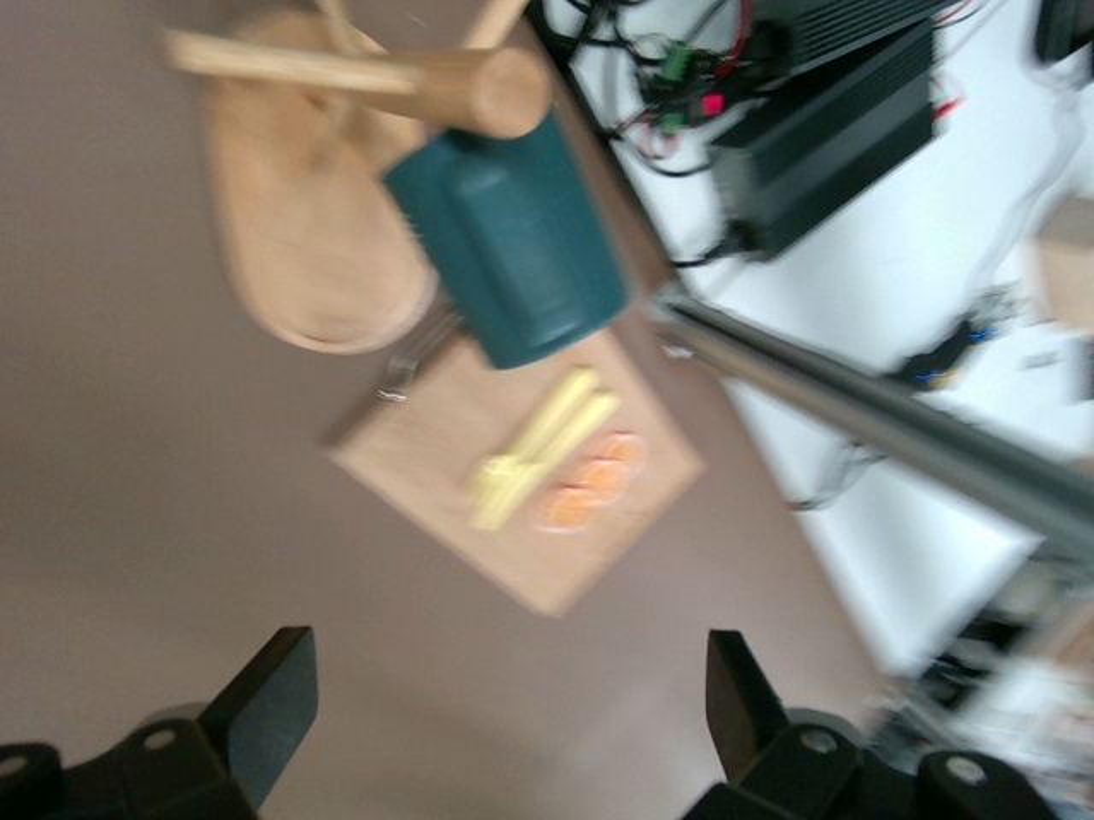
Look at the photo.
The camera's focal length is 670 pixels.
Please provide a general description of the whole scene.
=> The photograph is a slightly blurred view from above, with two black gripper fingers at the lower edge. Various wooden items, a dark teal object and some food-like pieces are arranged together in the upper and central areas. Beyond a metal bar on the right, black equipment and loose cables rest on a white surface.
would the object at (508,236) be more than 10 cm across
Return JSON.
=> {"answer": false}
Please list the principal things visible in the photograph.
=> The photograph shows wooden boards, yellow sticks, orange round slices, a dark teal object, a wooden stand, a metal bar, black electronic equipment with cables, and two black gripper fingers.
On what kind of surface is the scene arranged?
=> A plain brownish tabletop
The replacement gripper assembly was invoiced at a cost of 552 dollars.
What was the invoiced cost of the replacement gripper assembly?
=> The replacement gripper assembly was invoiced at 552 dollars.
